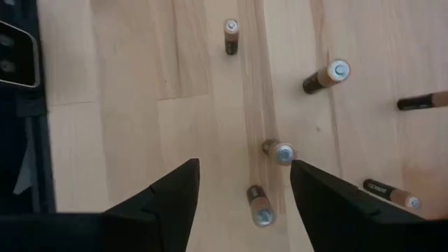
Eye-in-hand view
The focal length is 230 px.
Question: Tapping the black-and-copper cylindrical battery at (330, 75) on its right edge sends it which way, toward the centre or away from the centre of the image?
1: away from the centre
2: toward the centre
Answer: 2

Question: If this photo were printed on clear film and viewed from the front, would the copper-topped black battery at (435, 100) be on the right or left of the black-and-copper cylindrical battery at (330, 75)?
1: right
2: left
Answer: 1

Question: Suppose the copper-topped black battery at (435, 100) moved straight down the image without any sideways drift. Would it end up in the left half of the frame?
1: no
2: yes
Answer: 1

